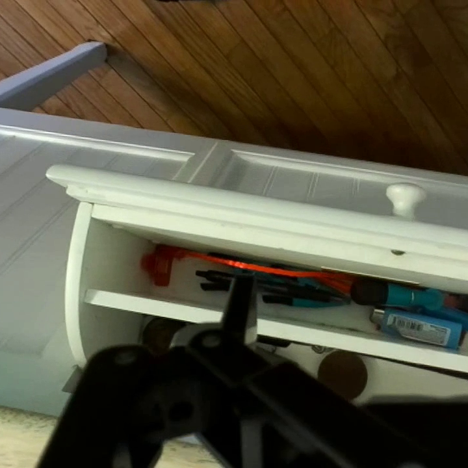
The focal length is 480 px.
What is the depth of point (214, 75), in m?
1.163
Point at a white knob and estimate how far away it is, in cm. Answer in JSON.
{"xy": [405, 198], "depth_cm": 33.8}
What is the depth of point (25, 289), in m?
0.450
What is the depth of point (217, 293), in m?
0.458
